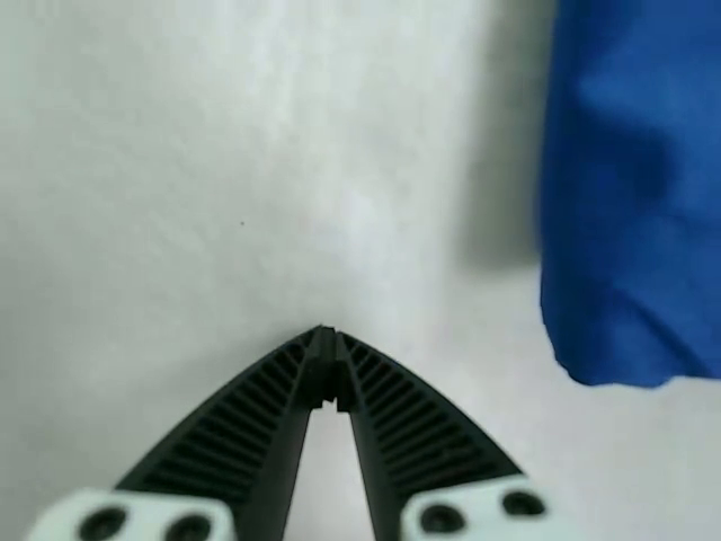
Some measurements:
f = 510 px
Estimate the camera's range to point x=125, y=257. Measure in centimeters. 12.3 centimeters.
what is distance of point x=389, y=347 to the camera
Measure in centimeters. 12.4 centimeters.
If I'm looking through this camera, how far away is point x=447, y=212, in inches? 4.6 inches.
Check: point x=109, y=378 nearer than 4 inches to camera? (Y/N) N.
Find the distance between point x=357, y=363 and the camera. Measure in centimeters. 11.5 centimeters.
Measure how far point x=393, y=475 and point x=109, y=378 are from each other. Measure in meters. 0.084 meters.
